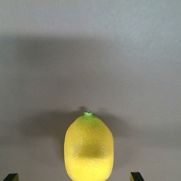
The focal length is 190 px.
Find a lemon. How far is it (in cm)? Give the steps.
Position in the image: (89, 149)
Opposite edges: (64, 148), (113, 148)
Size in the image = 113 − 64 = 49 px
Actual size ≈ 5.6 cm
Depth = focal length × actual size / size in the image = 190 × 5.6 / 49 = 21.7 cm
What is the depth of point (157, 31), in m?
0.21
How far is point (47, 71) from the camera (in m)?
0.23
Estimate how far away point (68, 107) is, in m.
0.24
